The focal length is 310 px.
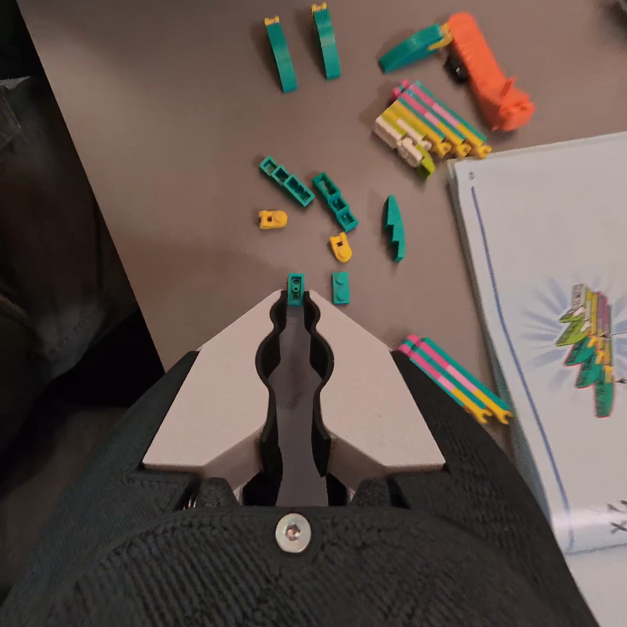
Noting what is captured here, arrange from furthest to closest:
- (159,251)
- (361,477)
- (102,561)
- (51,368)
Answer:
(51,368), (159,251), (361,477), (102,561)

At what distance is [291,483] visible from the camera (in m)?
0.143

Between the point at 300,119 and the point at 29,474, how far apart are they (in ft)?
1.138

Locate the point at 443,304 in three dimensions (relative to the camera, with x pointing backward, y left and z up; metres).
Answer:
(-0.160, -0.065, 0.004)

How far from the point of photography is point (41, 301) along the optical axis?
23.0 centimetres

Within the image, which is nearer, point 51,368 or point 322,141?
point 322,141

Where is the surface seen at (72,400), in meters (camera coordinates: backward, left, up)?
(-0.307, 0.256, -0.093)

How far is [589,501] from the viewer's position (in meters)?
0.137

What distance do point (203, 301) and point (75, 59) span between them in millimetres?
157

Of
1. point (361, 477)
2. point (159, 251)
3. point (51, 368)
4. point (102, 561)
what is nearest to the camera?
point (102, 561)

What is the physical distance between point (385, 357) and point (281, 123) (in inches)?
5.66

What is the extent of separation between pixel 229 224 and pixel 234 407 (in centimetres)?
11.2

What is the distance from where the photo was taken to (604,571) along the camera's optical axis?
0.138 metres

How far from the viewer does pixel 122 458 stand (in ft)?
0.205

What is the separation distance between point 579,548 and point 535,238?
0.469 feet

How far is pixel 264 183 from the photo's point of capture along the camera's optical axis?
16.3 centimetres

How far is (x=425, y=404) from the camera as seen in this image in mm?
79

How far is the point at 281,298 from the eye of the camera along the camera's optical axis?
0.407 feet

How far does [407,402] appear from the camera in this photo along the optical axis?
7.9 centimetres

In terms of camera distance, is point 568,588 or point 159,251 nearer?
point 568,588

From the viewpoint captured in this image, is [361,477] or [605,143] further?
[605,143]

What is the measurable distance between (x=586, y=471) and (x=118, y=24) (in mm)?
329

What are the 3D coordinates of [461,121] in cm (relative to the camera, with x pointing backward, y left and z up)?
(-16.5, -7.5, 9.8)
